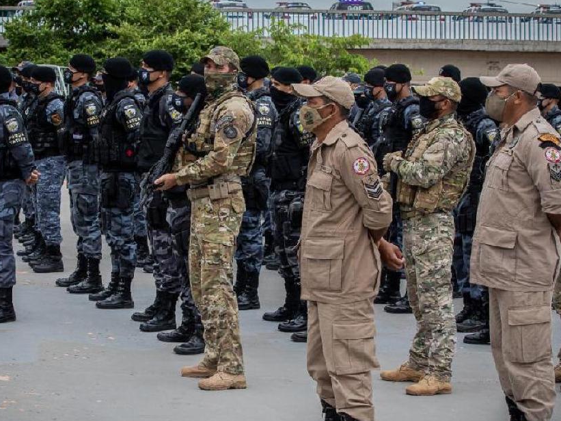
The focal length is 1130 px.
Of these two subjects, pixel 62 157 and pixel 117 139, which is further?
pixel 62 157

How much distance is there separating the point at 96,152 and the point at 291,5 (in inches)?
1565

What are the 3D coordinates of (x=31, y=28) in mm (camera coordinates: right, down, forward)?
(-7530, -5498, 33919)

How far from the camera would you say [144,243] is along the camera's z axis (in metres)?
12.8

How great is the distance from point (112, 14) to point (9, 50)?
12.1ft

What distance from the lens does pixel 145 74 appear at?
9.75 metres

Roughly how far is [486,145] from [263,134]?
79.7 inches

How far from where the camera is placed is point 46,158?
12479 millimetres

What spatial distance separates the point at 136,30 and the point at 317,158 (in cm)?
2509

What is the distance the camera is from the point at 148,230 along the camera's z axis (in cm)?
923

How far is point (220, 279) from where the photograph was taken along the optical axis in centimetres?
771

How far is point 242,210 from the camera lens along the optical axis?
7.91 m

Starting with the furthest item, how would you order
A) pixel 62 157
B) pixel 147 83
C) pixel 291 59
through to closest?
pixel 291 59, pixel 62 157, pixel 147 83

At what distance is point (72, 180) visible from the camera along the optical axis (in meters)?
11.6

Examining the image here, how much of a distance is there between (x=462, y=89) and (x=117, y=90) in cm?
329

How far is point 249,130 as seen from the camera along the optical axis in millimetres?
7803

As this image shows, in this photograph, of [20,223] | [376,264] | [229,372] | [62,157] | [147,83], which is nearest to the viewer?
[376,264]

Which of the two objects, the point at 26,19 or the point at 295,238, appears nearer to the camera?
the point at 295,238

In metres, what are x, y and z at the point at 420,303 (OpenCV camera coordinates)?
(0.97, 0.65, 7.80)

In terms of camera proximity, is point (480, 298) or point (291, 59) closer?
point (480, 298)

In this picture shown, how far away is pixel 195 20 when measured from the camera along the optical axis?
31317 millimetres

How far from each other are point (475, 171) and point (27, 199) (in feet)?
21.5

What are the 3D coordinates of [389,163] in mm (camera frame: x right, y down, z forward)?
(749, -320, 7739)
